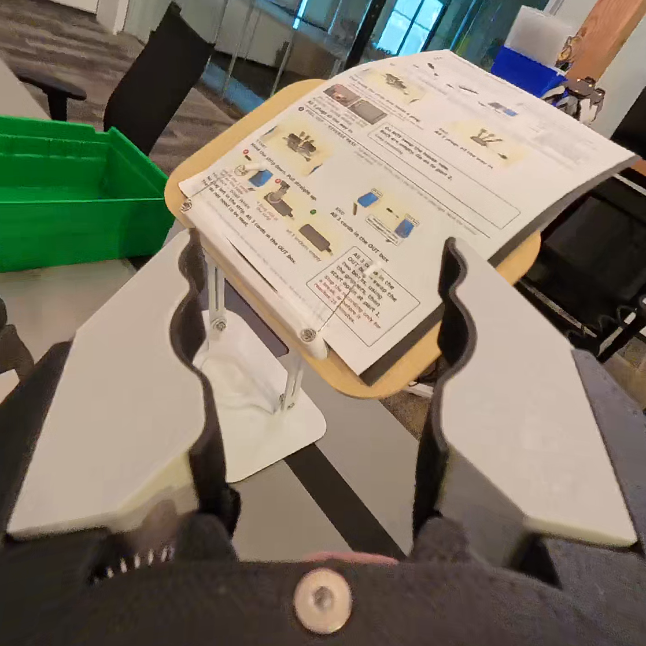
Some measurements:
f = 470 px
### Can you tell how far the surface at (405, 535) is from the camera? [inches] Number only.
20

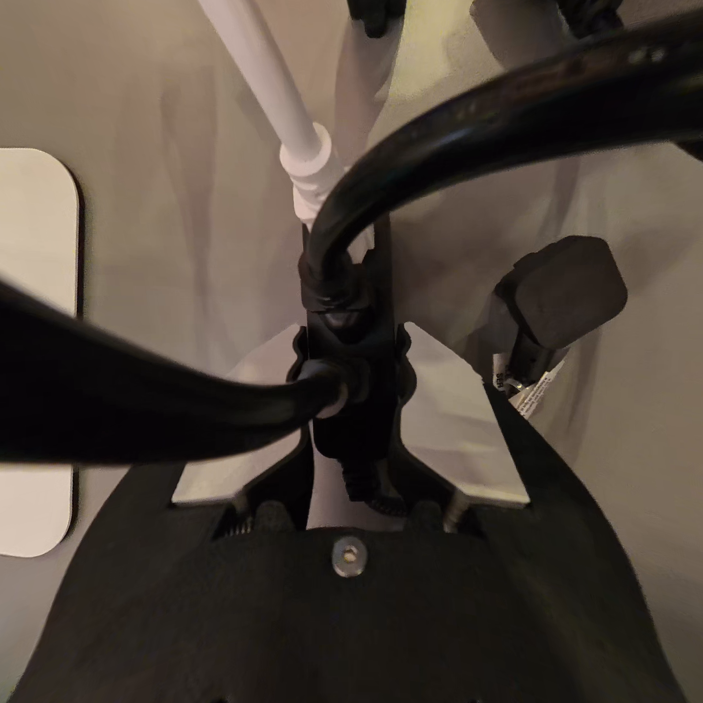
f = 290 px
### Can you tell how far the white plate @ (35, 234) is from the camera? [inches] Number only.
6

